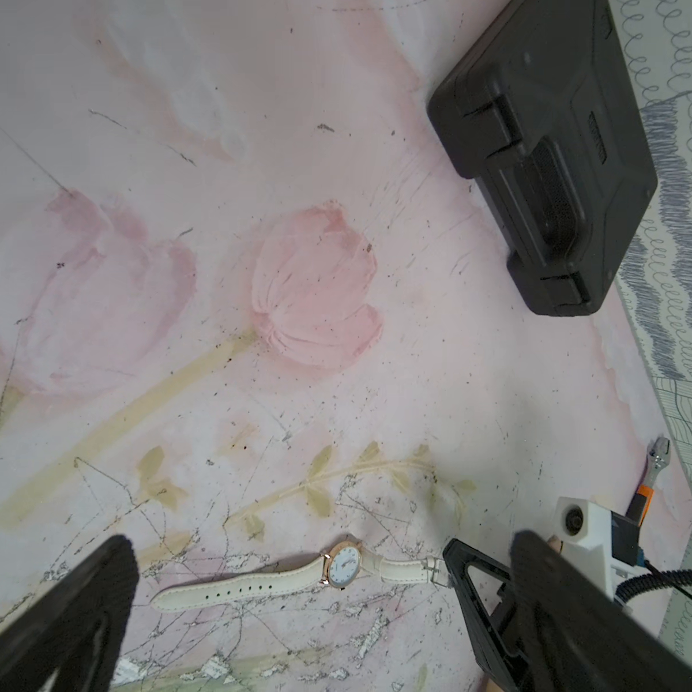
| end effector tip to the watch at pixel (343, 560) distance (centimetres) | 23 |
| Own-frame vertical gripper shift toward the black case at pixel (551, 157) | up |
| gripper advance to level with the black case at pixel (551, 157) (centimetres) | 27 |
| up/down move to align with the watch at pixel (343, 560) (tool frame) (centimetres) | 19 down |
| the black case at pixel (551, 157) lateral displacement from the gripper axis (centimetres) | 18 right |
